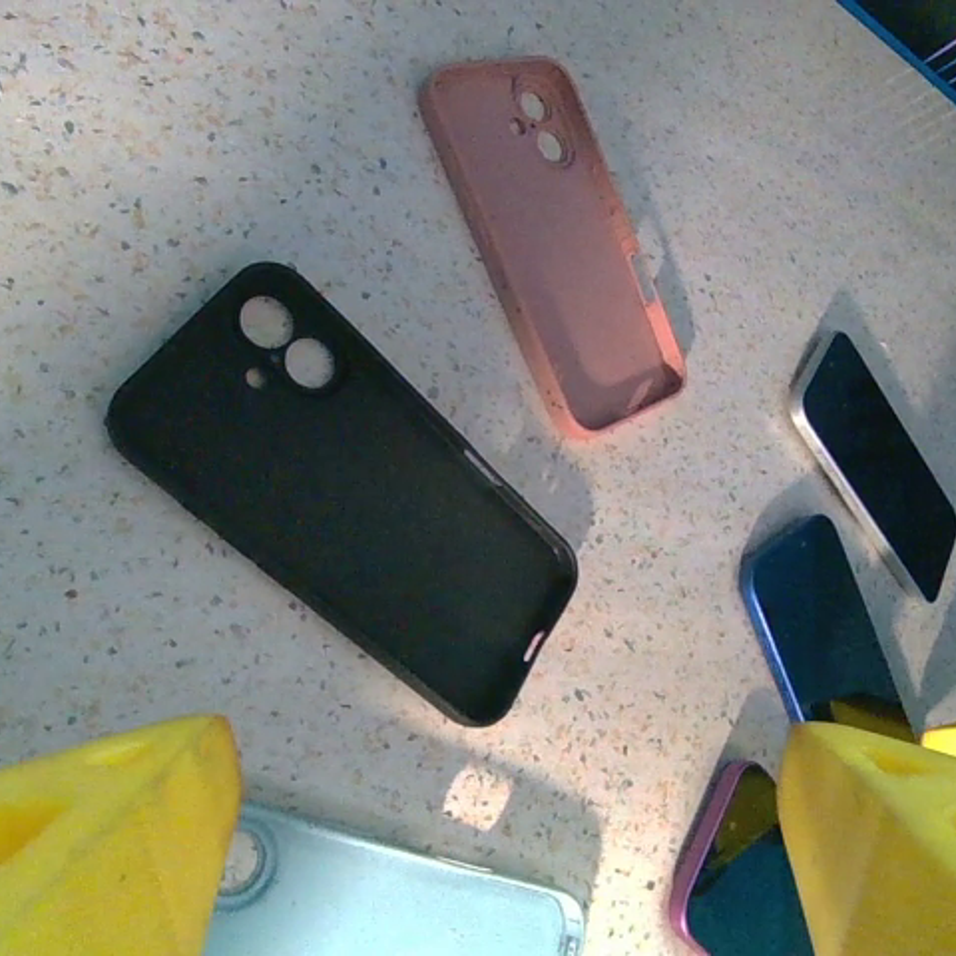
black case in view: YES
